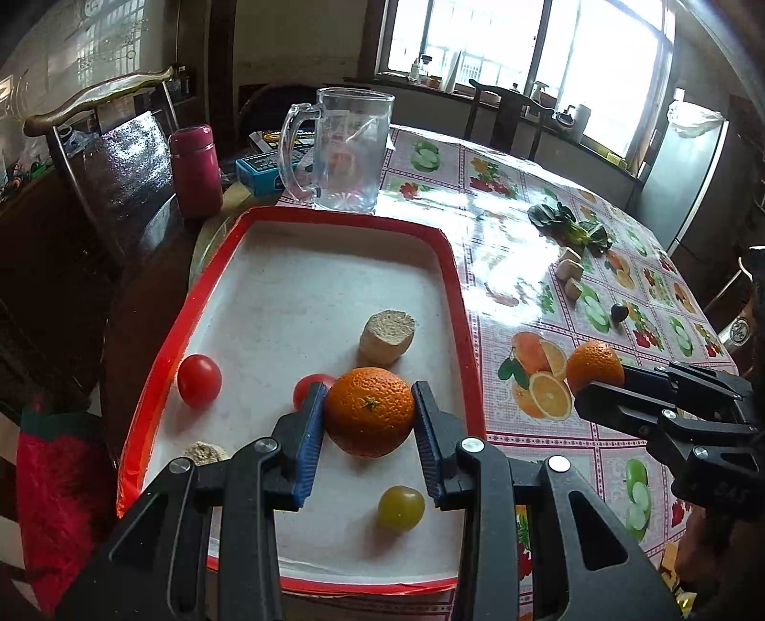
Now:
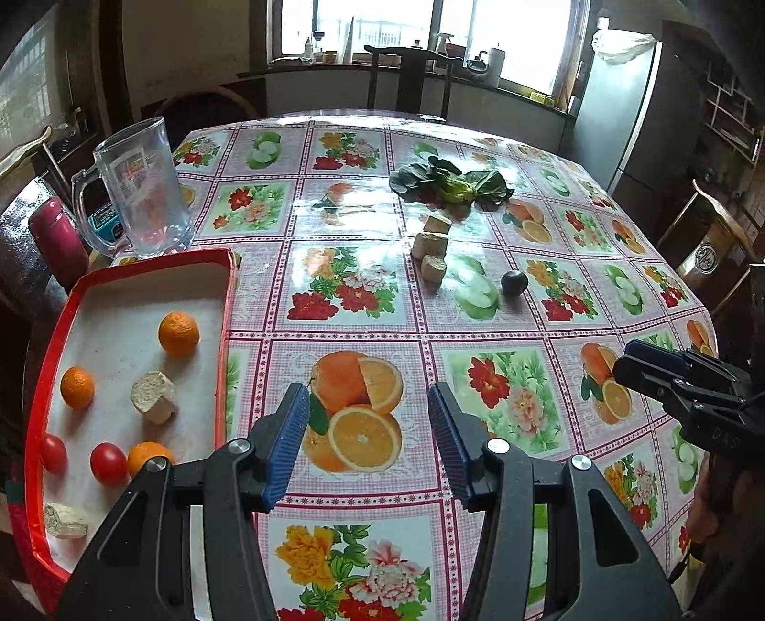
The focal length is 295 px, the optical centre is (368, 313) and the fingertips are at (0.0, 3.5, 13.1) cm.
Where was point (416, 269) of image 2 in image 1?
[560, 287]
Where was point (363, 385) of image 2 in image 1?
[546, 359]
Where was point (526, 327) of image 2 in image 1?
[626, 345]
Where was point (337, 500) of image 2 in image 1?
[539, 440]
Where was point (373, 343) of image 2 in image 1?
[546, 331]
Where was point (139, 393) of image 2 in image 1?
[380, 327]
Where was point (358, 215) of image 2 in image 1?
[512, 235]
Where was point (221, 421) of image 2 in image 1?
[468, 366]
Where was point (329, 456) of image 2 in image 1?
[532, 406]
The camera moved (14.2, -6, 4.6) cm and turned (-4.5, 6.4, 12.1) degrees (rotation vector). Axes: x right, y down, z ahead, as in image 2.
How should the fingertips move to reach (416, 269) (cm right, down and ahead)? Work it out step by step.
Same point in image 1: (560, 287)
Lens distortion: too large to triangulate
Depth ≈ 28.2 cm
Right of the camera = (x − centre x) × depth ÷ focal length = (416 − 368) × 28.2 ÷ 295 = 4.6 cm
Down from the camera = (y − centre y) × depth ÷ focal length = (269 − 313) × 28.2 ÷ 295 = -4.2 cm
Offset = (right, down, depth) − fingertips = (4.6, -4.2, 28.2) − (0.0, 3.5, 13.1) = (4.6, -7.7, 15.1) cm
If I closed now, would that point be between the fingertips? no
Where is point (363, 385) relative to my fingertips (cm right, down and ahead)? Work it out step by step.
Same point in image 1: (546, 359)
Lens distortion: too large to triangulate
Depth ≈ 20.5 cm
Right of the camera = (x − centre x) × depth ÷ focal length = (363 − 368) × 20.5 ÷ 295 = -0.3 cm
Down from the camera = (y − centre y) × depth ÷ focal length = (385 − 313) × 20.5 ÷ 295 = 5.0 cm
Offset = (right, down, depth) − fingertips = (-0.3, 5.0, 20.5) − (0.0, 3.5, 13.1) = (-0.3, 1.5, 7.4) cm
If I closed now, would that point be between the fingertips? no
